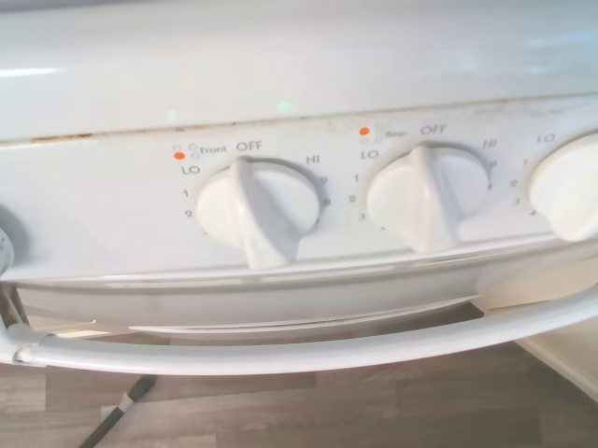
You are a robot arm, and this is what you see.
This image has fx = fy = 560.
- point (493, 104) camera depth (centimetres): 20.4
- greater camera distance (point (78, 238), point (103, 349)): point (103, 349)
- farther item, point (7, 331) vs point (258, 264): point (7, 331)
